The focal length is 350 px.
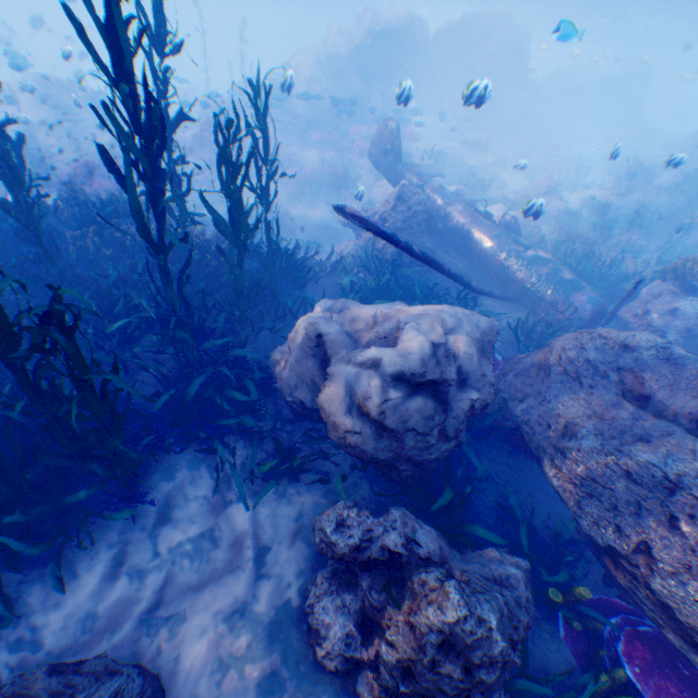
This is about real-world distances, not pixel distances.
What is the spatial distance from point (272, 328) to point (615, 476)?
605 centimetres

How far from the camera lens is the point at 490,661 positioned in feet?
8.29

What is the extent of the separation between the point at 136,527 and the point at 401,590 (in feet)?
10.9

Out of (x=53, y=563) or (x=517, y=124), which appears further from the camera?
(x=517, y=124)

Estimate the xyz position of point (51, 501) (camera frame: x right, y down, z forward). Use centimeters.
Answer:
(-336, 172, 394)

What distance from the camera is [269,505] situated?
4.95 meters

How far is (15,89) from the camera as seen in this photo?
18078mm

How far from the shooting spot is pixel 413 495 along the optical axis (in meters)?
4.80

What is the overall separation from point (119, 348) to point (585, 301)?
396 inches

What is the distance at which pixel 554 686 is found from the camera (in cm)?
355

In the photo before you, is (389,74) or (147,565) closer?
(147,565)

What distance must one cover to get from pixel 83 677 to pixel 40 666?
1.23 feet

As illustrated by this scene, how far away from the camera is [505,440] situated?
612 cm

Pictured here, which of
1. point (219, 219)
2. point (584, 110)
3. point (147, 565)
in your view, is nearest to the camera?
point (147, 565)

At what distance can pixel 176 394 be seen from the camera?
18.4 ft

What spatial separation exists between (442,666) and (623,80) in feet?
168

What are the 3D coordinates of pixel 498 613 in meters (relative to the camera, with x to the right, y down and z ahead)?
(1.16, 2.04, 2.70)

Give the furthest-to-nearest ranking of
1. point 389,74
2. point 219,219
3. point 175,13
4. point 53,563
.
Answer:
point 175,13 > point 389,74 > point 219,219 > point 53,563

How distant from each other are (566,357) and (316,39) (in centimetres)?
10186

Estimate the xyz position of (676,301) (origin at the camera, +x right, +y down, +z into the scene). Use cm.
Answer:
(803, -116, 855)

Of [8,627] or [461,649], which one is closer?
[461,649]

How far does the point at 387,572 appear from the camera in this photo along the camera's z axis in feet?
11.9

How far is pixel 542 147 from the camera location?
29.9 meters
